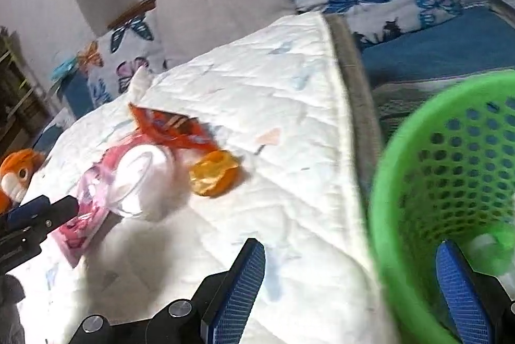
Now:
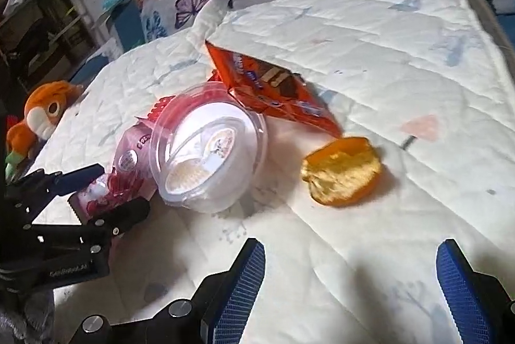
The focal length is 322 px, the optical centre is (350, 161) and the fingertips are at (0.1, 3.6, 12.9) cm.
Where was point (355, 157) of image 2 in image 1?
[220, 163]
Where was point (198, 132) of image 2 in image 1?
[128, 166]
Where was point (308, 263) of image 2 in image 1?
[196, 235]
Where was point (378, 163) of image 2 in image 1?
[234, 165]
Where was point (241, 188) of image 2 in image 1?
[156, 198]
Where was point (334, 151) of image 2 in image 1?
[205, 161]
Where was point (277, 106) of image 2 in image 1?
[173, 140]
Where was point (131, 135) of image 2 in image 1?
[88, 175]
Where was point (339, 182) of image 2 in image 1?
[212, 181]
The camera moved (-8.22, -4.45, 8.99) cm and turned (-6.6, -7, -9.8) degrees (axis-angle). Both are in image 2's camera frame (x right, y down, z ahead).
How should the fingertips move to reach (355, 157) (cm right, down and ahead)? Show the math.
In image 1: (220, 163)
Lens distortion: too large to triangulate
Depth ≈ 18.8 cm
Right of the camera = (x - centre x) * depth / focal length = (355 - 350) * 18.8 / 322 = 0.3 cm
Down from the camera = (y - centre y) * depth / focal length = (157 - 161) * 18.8 / 322 = -0.2 cm
Offset = (right, down, depth) - fingertips = (0.3, -0.2, 18.8) - (0.1, 3.6, 12.9) = (0.2, -3.8, 5.9) cm
If I closed now, would that point be between the fingertips? no
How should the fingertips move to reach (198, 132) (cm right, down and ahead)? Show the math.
In image 1: (128, 166)
Lens distortion: too large to triangulate
Depth ≈ 21.2 cm
Right of the camera ≈ -10.9 cm
Down from the camera ≈ -2.1 cm
Offset = (right, down, depth) - fingertips = (-10.9, -2.1, 21.2) - (0.1, 3.6, 12.9) = (-11.0, -5.7, 8.3) cm
If I closed now, would that point be between the fingertips? no
